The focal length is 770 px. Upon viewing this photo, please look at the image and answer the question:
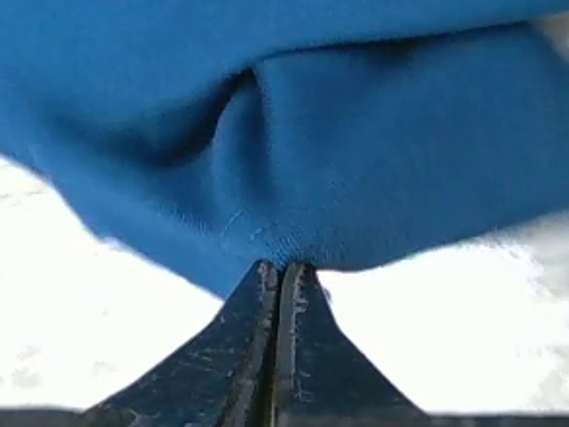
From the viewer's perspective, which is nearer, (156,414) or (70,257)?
(156,414)

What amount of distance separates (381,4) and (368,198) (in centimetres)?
5.8

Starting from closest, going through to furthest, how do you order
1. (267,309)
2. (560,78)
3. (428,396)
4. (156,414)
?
(156,414), (267,309), (560,78), (428,396)

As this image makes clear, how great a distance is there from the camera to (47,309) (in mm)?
333

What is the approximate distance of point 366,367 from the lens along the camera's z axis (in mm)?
93

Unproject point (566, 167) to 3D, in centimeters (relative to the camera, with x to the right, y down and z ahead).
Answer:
(8.3, -1.3, 22.0)

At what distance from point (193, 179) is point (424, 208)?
8.4cm

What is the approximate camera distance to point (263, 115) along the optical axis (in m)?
0.244

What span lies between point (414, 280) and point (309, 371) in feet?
0.565

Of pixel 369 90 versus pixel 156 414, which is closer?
pixel 156 414

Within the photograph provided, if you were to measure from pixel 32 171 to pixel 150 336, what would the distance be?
85mm

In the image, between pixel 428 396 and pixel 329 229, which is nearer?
pixel 329 229

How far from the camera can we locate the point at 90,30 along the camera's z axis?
283 millimetres

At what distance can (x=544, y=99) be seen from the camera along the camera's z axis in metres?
0.220

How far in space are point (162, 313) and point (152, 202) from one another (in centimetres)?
5.8

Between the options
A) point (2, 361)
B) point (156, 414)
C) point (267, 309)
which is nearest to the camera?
point (156, 414)

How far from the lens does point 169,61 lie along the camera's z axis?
0.267m

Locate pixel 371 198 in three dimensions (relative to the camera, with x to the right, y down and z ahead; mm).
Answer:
(25, -4, 222)

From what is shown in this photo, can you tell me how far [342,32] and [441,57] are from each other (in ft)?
0.101

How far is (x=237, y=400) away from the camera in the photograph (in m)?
0.083

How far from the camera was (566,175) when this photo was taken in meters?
0.221

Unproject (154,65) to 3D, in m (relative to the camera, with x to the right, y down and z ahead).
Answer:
(-0.046, -0.053, 0.270)

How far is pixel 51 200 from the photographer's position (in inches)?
12.65
